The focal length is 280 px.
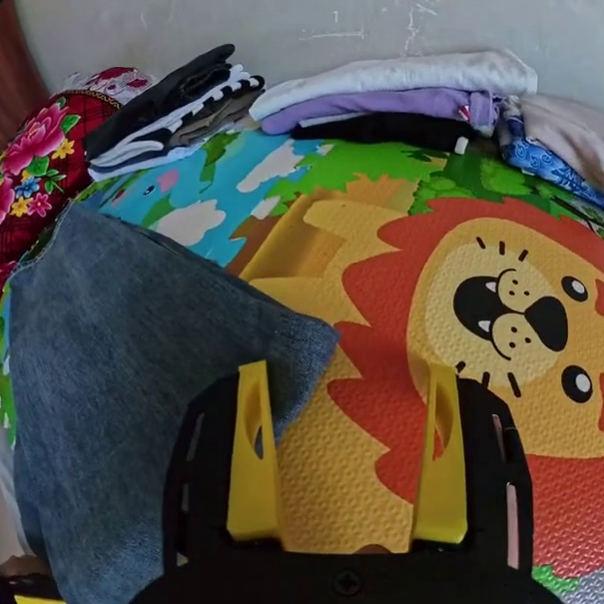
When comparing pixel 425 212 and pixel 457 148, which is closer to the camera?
pixel 425 212

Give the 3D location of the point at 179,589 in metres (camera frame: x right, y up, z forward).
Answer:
(-0.029, -0.054, 0.034)

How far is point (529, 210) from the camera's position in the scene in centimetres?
27.6

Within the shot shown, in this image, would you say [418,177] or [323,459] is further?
[418,177]

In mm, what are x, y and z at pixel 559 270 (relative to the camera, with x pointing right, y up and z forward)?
(261, 50, 213)

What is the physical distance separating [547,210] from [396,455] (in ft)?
1.201

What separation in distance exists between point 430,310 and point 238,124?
0.650 m

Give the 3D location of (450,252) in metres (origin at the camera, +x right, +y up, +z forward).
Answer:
(0.144, 0.055, 0.253)

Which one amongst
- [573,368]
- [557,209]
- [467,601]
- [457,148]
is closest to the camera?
[467,601]

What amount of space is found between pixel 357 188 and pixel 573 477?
0.378 metres

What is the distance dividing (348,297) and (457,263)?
112 millimetres

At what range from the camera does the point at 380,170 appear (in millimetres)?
368

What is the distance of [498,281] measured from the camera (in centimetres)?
22.1

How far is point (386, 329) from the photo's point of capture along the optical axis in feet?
0.713

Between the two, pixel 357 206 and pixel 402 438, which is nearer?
pixel 402 438

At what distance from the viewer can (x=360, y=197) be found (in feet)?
1.097

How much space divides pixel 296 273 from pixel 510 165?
0.393 m

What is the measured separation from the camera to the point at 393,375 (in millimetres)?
193

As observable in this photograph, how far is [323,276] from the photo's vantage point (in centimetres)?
26.7

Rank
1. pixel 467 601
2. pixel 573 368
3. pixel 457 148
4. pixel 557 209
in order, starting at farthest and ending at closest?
pixel 457 148, pixel 557 209, pixel 573 368, pixel 467 601

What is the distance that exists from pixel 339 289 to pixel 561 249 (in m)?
0.260

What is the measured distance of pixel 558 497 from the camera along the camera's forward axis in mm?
103

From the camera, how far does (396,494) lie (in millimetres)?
142
